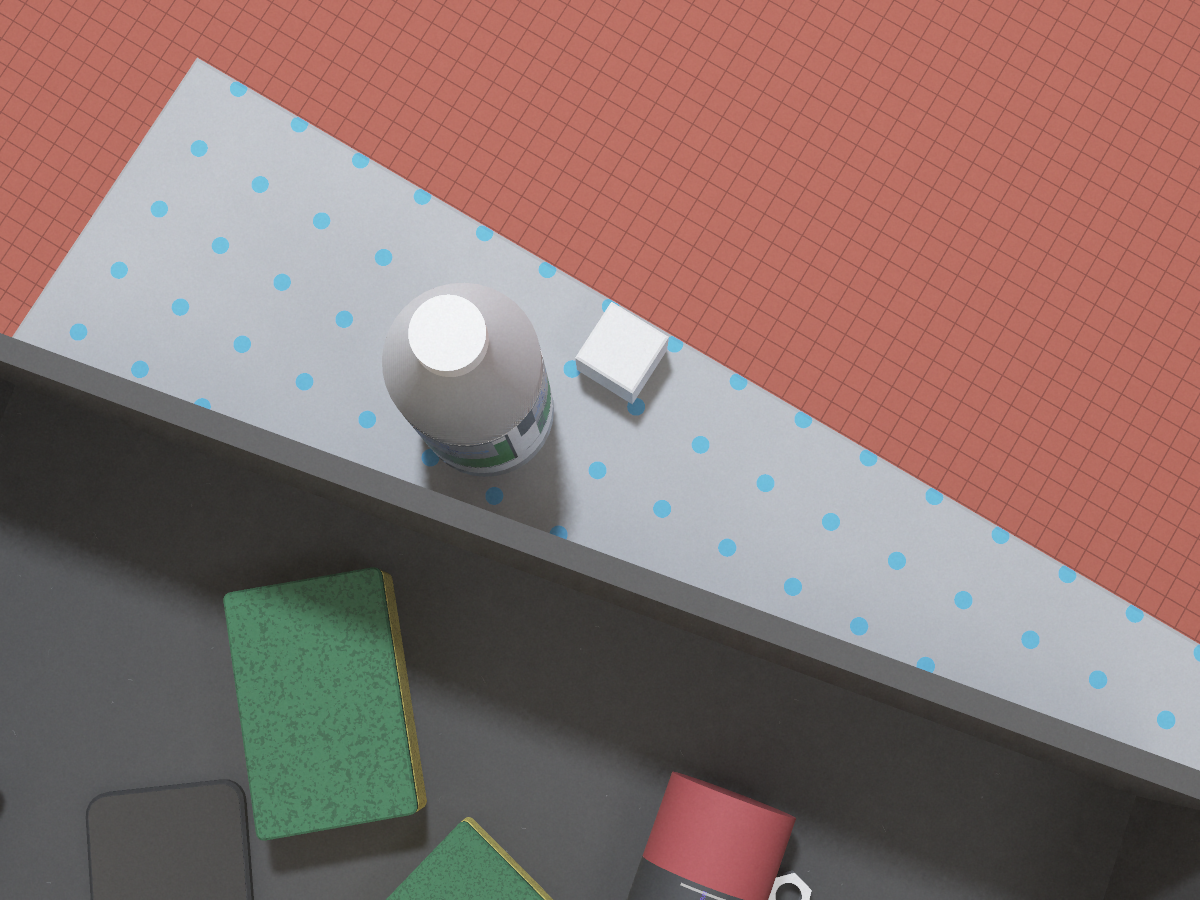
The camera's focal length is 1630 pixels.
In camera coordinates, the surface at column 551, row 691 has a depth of 0.782m.
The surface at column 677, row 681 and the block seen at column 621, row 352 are 0.160m apart.
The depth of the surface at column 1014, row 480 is 1.726m.
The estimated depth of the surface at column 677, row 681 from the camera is 0.782m.
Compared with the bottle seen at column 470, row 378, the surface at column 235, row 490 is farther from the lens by 0.151m.
